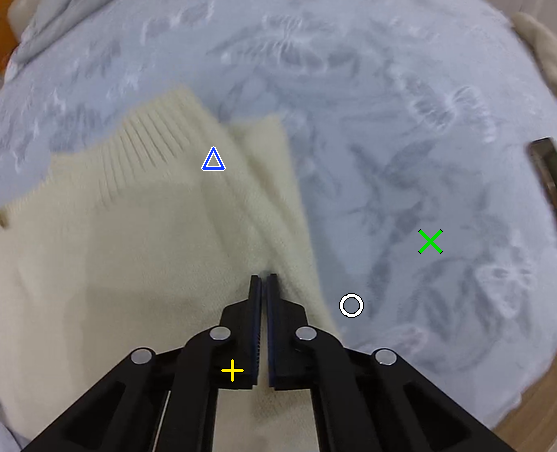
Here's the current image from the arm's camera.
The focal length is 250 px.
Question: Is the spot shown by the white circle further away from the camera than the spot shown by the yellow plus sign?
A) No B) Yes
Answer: B) Yes

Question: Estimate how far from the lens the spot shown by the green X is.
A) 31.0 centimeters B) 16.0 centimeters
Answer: B) 16.0 centimeters

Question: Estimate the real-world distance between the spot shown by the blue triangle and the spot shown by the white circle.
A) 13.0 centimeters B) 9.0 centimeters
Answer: A) 13.0 centimeters

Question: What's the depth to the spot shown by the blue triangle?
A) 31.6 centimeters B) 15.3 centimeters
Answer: B) 15.3 centimeters

